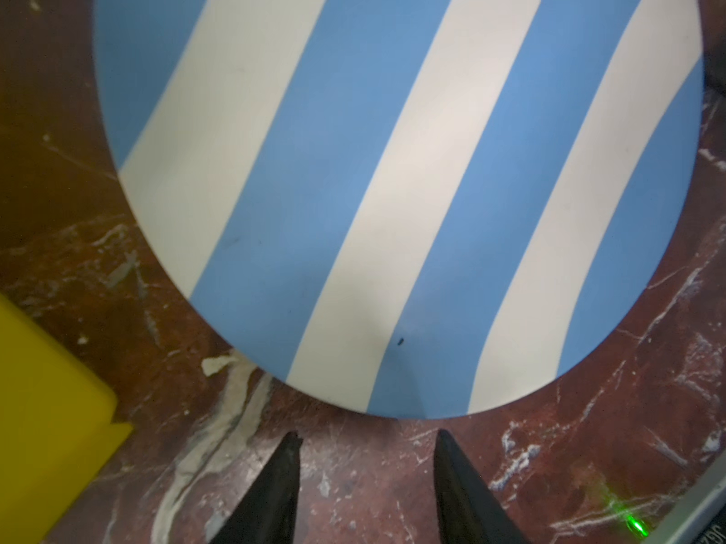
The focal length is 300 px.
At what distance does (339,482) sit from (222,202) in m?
0.10

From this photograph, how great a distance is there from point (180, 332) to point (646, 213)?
0.18 m

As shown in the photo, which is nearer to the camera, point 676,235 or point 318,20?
point 318,20

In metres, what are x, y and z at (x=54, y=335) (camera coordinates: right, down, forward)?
(-0.094, 0.018, 0.095)

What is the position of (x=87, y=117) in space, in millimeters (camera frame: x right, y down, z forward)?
(-81, -43, 91)

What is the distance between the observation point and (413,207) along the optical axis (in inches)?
4.08

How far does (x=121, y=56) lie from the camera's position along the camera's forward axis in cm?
8.6

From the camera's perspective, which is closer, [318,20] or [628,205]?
[318,20]

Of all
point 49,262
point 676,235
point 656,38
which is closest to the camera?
point 49,262

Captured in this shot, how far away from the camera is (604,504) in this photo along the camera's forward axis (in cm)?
14.1

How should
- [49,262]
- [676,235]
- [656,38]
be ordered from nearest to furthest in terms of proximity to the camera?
[49,262]
[656,38]
[676,235]

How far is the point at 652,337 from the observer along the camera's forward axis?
137mm

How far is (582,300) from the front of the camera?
0.12m

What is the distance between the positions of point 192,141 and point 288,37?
41 mm

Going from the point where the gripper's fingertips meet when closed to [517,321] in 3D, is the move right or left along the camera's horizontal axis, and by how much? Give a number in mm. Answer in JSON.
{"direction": "right", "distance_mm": 57}

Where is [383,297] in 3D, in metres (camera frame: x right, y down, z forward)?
(0.007, 0.008, 0.104)

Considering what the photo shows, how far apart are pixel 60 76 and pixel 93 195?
32 millimetres

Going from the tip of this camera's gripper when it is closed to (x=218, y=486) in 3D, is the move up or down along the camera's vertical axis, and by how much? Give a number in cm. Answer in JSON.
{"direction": "down", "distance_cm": 2.0}

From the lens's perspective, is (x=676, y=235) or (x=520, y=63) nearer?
(x=520, y=63)

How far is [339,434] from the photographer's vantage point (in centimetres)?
11.4

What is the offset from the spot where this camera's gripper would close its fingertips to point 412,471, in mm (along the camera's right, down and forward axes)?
(19, 24, 27)

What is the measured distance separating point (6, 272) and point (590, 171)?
194mm

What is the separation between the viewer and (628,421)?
0.456ft

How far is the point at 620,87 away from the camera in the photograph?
0.368 feet

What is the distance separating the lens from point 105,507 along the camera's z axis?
0.10m

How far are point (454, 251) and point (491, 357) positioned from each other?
0.04 metres

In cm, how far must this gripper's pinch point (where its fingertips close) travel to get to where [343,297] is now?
4.4
